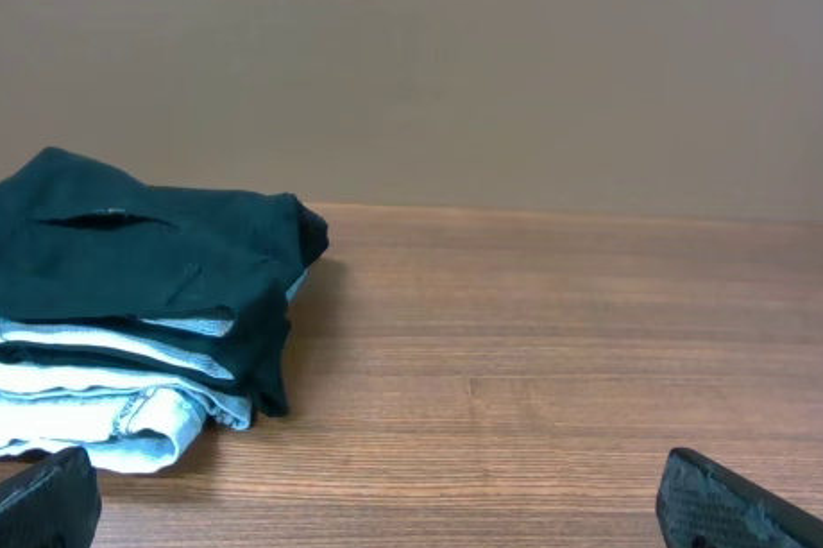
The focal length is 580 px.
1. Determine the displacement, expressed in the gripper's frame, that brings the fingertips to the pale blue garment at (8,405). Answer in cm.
Move the gripper 19.6 cm to the left, 12.2 cm down and 16.8 cm forward.
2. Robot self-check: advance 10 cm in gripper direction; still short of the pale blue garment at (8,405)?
yes
